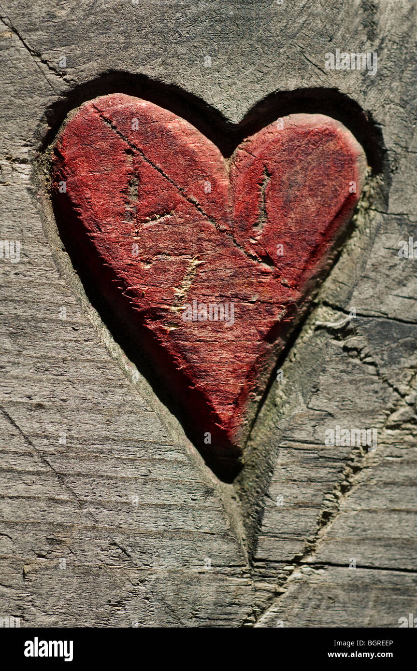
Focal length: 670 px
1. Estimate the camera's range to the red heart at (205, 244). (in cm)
I'd say 19.6 cm.
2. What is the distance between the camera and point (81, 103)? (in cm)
About 19.4 cm.
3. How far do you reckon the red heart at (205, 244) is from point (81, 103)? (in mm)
roughly 54 mm
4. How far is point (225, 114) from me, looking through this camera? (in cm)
Close to 19.5 cm.
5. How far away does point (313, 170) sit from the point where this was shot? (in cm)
It's about 19.8 cm away.
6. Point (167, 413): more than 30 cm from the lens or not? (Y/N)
N
